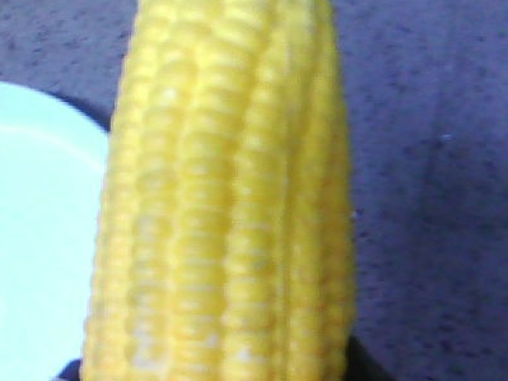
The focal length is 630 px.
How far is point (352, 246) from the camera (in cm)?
10.6
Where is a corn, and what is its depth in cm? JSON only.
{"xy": [220, 316], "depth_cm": 8.7}
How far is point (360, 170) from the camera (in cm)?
22.5
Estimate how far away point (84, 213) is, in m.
0.244
